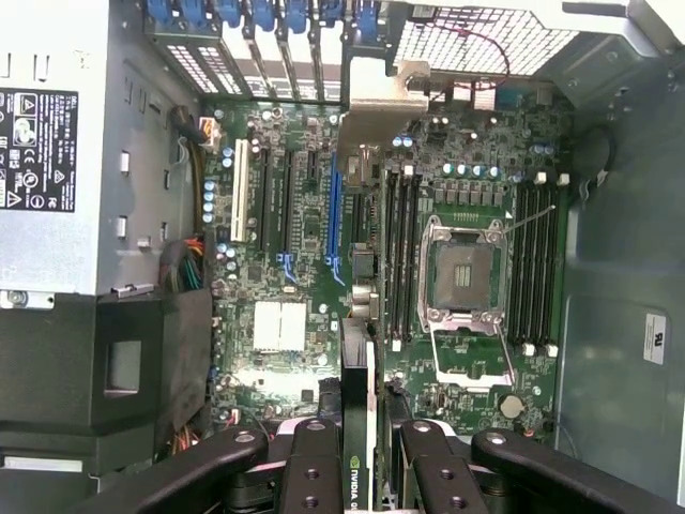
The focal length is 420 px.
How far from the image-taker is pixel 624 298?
0.295m

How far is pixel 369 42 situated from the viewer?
25.9cm

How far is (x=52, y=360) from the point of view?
0.223 metres

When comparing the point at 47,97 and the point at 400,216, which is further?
the point at 400,216

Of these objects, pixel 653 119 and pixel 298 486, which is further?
pixel 653 119

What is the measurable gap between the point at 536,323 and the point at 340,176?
8.50 inches

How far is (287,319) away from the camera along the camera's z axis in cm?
36.4

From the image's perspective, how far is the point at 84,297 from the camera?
0.224m

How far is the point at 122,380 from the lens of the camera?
0.791 feet

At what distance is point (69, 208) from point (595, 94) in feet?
1.142

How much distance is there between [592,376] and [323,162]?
27.8 centimetres

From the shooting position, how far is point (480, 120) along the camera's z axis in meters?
0.369

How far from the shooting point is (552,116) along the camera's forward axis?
370 mm

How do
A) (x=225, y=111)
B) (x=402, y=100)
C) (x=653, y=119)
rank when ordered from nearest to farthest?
(x=402, y=100) < (x=653, y=119) < (x=225, y=111)

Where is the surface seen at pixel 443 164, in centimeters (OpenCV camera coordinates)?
(8.9, -8.5, 36.7)

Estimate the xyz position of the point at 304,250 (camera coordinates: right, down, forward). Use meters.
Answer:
(-0.033, -0.010, 0.370)

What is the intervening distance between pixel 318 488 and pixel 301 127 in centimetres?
33.3
